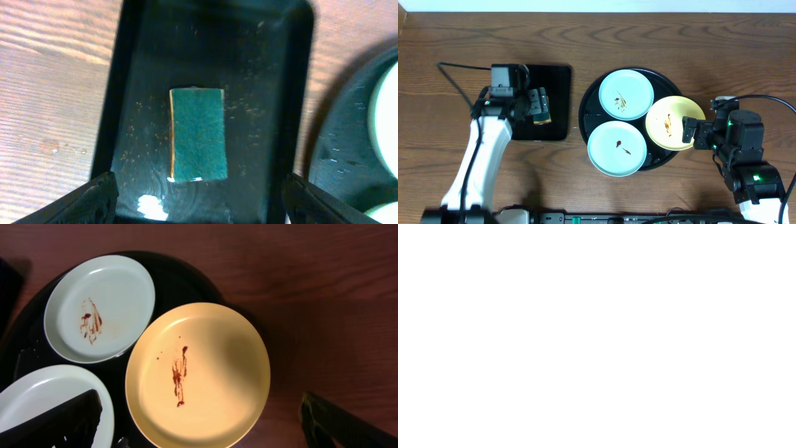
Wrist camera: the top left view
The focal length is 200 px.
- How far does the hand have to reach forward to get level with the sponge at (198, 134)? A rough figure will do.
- around 10 cm
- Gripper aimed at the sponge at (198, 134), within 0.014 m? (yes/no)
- no
